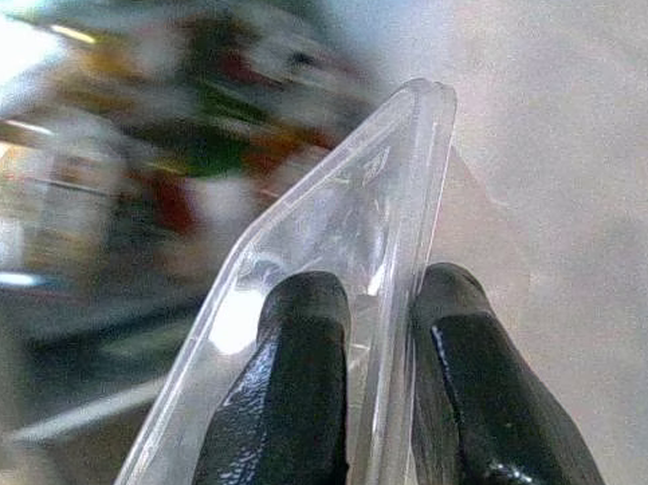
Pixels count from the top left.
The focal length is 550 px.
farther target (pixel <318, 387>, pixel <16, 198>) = Pixel <16, 198>
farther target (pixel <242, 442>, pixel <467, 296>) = Pixel <467, 296>
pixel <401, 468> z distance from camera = 78mm
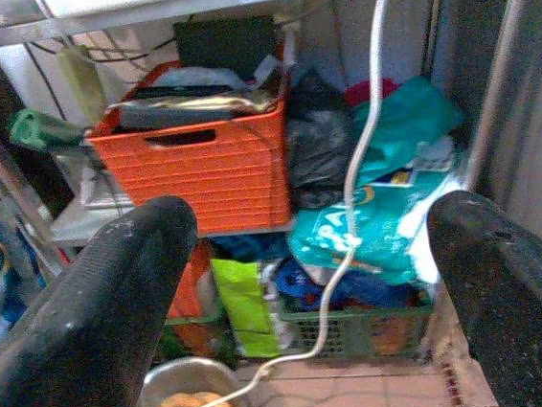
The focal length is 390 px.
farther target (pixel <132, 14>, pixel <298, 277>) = Pixel <298, 277>
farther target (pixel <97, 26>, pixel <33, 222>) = Pixel <33, 222>
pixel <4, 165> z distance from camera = 684mm
